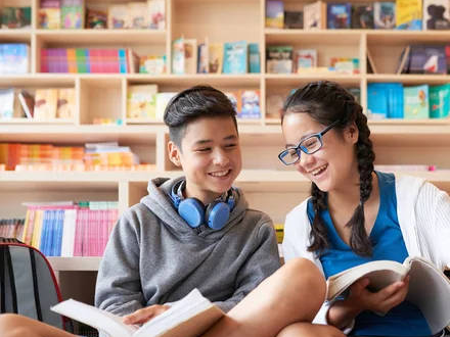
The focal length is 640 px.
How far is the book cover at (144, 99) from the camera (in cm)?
408.2
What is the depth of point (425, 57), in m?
4.109
